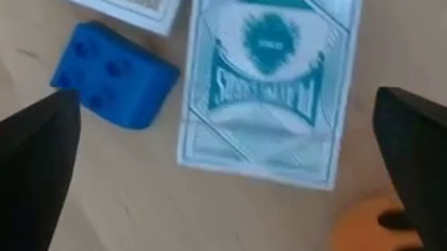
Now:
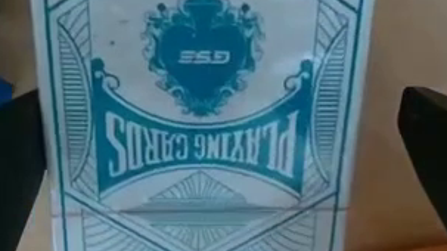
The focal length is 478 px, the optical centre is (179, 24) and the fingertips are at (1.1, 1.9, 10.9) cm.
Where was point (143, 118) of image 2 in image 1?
[236, 72]
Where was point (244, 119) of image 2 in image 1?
[287, 80]
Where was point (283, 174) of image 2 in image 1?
[305, 114]
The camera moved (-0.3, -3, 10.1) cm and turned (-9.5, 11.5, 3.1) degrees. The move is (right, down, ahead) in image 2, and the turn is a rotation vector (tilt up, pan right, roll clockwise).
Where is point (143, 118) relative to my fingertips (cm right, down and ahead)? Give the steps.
In image 1: (236, 72)
Lens distortion: small
Corrected for the turn = (236, 72) rotated by (9.5, -11.5, -3.1) degrees = (140, -8)
Disparity in y = -8 - 118 = -126 px
Pixels from centre = -8 - 24 = -32 px
Depth = (focal length * move down - pixels from centre * move ahead) / disparity = (478 * (-3) - (-32) * 10.1) / (-126) = (-1434 - (-323.2)) / (-126) = -1110.8 / (-126) = 8.8 cm
Right of the camera = (x - centre x) * depth / focal length = (143 - 179) * 8.8 / 478 = -0.7 cm
Down from the camera = (y - centre y) * depth / focal length = (118 - 24) * 8.8 / 478 = 1.7 cm
Offset = (right, down, depth) - fingertips = (-0.7, 1.7, 8.8) - (1.1, 1.9, 10.9) = (-1.8, -0.2, -2.1) cm
Between the fingers? yes
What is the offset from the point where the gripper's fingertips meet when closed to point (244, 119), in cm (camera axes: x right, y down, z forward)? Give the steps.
In image 1: (287, 80)
Lens distortion: small
Corrected for the turn = (287, 80) rotated by (9.5, -11.5, -3.1) degrees = (189, -3)
Disparity in y = -3 - 119 = -122 px
Pixels from centre = -3 - 24 = -27 px
Depth = (focal length * move down - pixels from centre * move ahead) / disparity = (478 * (-3) - (-27) * 10.1) / (-122) = (-1434 - (-272.7)) / (-122) = -1161.3 / (-122) = 9.5 cm
Right of the camera = (x - centre x) * depth / focal length = (244 - 179) * 9.5 / 478 = 1.3 cm
Down from the camera = (y - centre y) * depth / focal length = (119 - 24) * 9.5 / 478 = 1.9 cm
Offset = (right, down, depth) - fingertips = (1.3, 1.9, 9.5) - (1.1, 1.9, 10.9) = (0.2, 0.0, -1.4) cm
Between the fingers? yes
